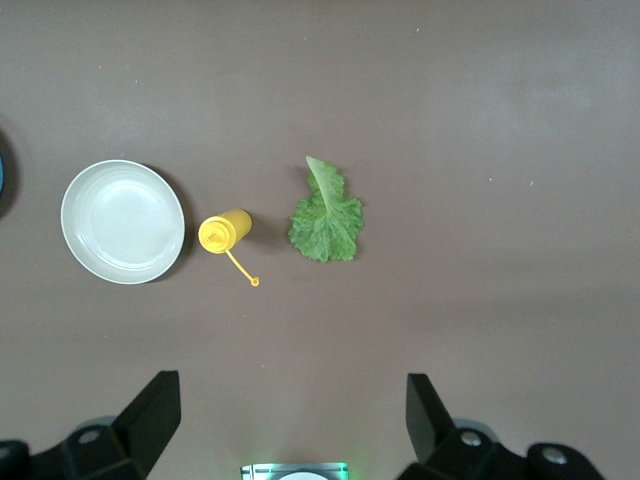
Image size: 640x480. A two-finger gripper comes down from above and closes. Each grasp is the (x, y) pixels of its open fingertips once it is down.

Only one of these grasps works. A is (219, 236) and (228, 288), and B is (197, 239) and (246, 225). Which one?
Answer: B

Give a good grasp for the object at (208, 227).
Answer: [[208, 210], [234, 254]]

